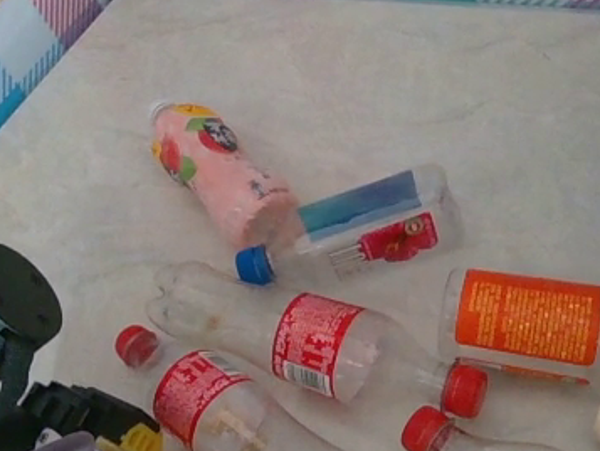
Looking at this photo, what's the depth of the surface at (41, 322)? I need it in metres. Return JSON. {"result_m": 0.302}
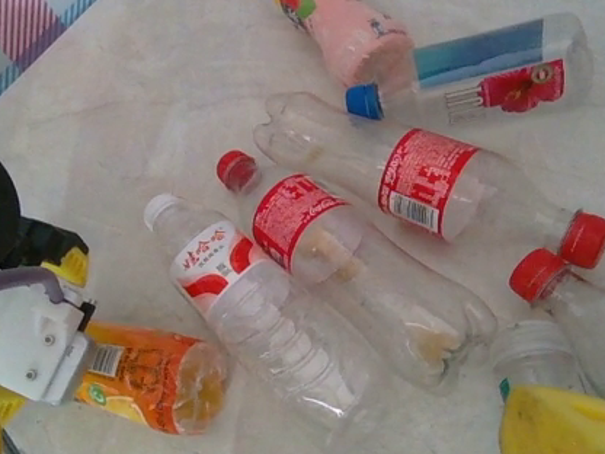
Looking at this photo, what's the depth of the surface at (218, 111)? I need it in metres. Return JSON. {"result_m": 0.527}
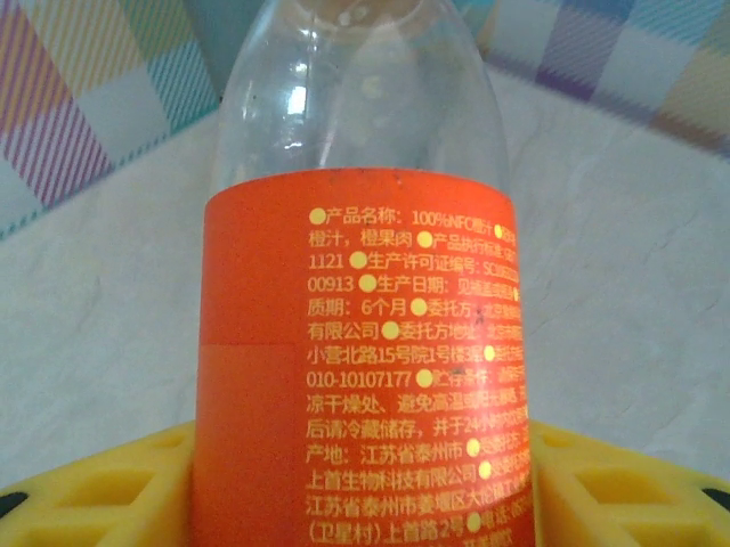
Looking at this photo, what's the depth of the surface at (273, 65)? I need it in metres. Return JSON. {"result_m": 0.071}
